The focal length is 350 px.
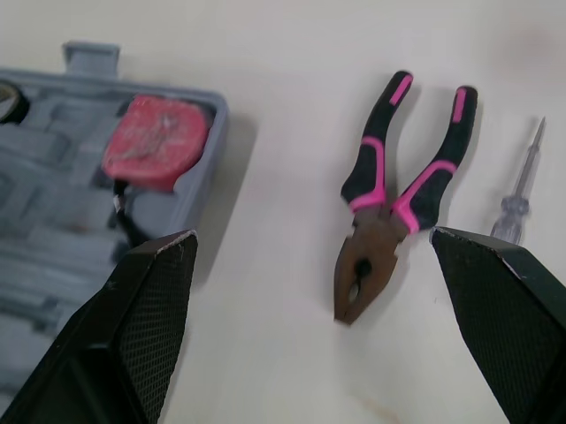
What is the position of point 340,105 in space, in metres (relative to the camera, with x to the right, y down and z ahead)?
(0.034, -0.067, 0.218)

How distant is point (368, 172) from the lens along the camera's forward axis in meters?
0.18

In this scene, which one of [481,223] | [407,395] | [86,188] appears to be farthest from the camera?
[86,188]

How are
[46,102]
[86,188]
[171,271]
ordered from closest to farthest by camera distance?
[171,271], [86,188], [46,102]

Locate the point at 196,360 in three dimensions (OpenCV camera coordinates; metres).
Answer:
(-0.042, 0.070, 0.162)

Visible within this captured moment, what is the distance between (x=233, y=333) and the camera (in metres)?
0.17

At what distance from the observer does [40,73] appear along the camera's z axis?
0.23m

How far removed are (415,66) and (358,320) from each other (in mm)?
166

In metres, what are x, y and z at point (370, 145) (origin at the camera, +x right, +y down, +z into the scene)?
(0.047, -0.036, 0.191)

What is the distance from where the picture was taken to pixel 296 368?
0.16m

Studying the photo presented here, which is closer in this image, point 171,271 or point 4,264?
point 171,271

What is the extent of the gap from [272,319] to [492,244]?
0.368ft

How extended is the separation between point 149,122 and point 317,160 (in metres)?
0.10

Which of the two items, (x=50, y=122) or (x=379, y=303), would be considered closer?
(x=379, y=303)

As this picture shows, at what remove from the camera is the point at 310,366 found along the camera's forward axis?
0.16 metres

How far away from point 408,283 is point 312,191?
69 millimetres

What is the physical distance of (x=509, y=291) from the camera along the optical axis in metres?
0.07

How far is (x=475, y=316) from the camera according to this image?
80 mm

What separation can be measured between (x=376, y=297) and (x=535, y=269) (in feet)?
0.34

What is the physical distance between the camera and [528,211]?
0.17 m

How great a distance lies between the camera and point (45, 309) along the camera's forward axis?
0.541 ft

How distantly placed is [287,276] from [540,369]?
0.12 meters
